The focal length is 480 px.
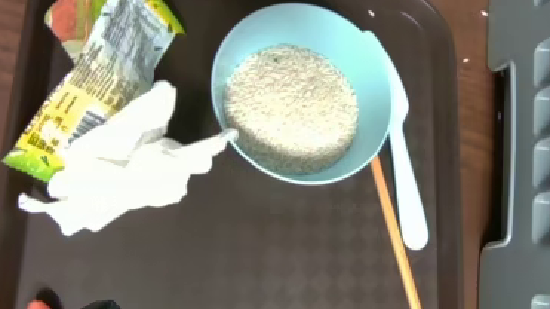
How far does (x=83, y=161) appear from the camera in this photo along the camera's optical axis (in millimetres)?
287

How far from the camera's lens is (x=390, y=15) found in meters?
0.39

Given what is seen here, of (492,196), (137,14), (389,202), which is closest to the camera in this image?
(137,14)

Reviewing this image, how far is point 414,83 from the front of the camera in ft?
1.24

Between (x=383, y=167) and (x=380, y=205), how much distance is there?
29 mm

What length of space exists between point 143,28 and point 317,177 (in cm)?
14.2

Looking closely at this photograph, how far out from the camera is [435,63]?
0.38m

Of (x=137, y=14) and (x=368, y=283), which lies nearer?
(x=137, y=14)

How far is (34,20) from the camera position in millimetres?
326

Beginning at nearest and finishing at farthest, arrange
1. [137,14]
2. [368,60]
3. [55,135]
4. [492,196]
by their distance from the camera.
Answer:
[55,135], [137,14], [368,60], [492,196]

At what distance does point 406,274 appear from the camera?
0.34 m

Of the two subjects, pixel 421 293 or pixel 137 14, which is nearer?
pixel 137 14

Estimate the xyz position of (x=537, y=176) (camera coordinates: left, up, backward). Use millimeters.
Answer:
(-190, -16, -323)

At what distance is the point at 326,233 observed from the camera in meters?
0.34

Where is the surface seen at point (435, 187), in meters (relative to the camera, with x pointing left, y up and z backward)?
(-0.125, -0.026, -0.362)

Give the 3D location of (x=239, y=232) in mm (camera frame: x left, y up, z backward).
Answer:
(22, -51, -327)

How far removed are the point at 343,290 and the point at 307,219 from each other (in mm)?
56

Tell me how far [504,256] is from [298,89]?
195 millimetres

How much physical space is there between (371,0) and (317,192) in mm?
164

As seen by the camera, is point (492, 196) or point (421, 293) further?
point (492, 196)

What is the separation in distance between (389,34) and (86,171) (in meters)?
0.24

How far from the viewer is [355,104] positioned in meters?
0.34

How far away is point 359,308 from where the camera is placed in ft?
1.09
